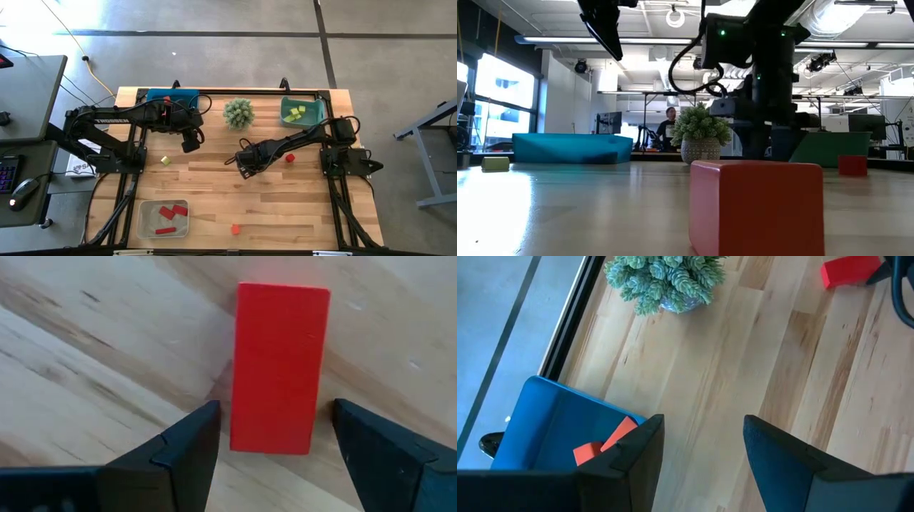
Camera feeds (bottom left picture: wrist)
The gap between the jaw tips and the red bar at pixel [280, 368] is about 2.6 cm.
